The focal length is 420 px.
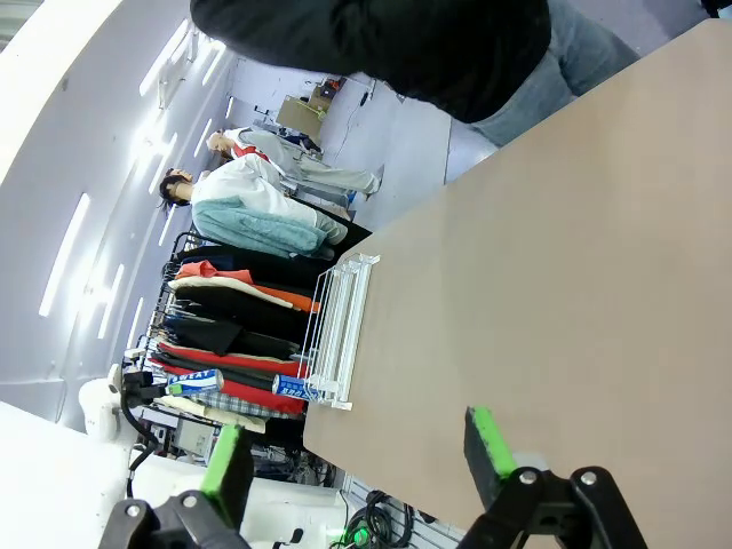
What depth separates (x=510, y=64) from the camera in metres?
0.538

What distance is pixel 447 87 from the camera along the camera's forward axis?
1.919ft

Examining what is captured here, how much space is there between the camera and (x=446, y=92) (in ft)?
1.948

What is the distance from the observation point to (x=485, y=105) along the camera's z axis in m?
0.610
